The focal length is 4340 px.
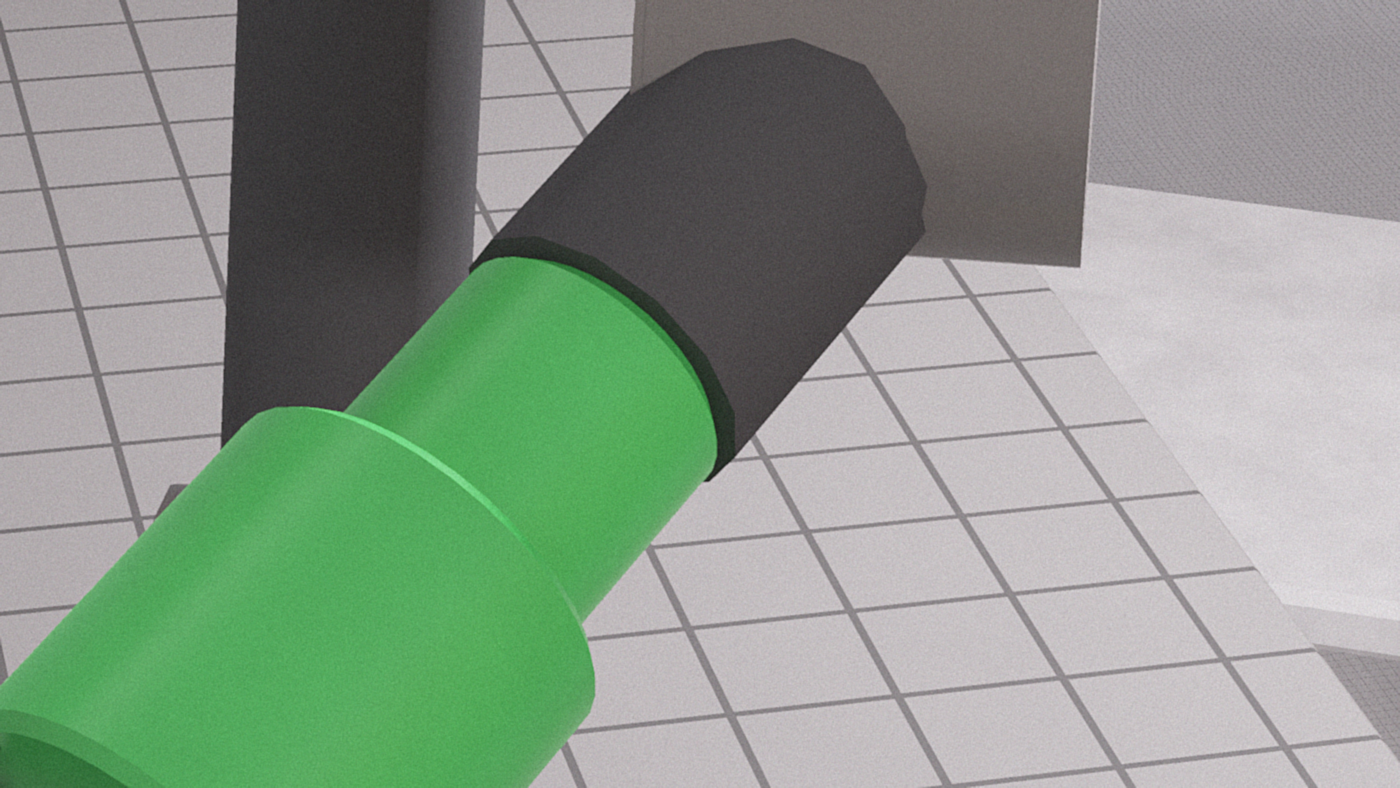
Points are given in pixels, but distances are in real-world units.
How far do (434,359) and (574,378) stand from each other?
0.064 ft

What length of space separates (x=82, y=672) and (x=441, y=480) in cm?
5.3

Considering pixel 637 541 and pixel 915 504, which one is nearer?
pixel 637 541

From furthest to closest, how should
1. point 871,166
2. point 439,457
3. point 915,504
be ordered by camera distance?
point 915,504 → point 871,166 → point 439,457

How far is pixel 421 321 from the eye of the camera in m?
0.811

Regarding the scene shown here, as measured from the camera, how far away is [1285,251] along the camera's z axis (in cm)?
226.4

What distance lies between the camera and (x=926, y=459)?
1.238 metres

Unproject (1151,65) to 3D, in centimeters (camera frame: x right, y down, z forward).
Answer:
(38.3, -27.8, 367.7)

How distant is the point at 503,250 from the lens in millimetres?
605

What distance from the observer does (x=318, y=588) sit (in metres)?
0.551

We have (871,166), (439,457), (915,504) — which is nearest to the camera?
(439,457)

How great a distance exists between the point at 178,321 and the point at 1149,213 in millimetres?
1076

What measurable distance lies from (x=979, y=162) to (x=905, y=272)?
73.0 centimetres

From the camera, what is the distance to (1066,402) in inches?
50.06

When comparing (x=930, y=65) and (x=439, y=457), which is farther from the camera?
(x=930, y=65)

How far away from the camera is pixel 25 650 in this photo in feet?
3.711

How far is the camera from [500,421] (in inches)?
22.75

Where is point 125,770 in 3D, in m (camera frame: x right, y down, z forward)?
(-0.071, 0.047, 0.536)

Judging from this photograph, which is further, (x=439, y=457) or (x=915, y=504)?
(x=915, y=504)

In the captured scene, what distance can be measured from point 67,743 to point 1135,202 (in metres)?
1.808

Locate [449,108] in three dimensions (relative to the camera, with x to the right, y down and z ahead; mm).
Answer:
(-47, -53, 808)

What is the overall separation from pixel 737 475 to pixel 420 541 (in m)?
0.670

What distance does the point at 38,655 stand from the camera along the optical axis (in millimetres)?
557
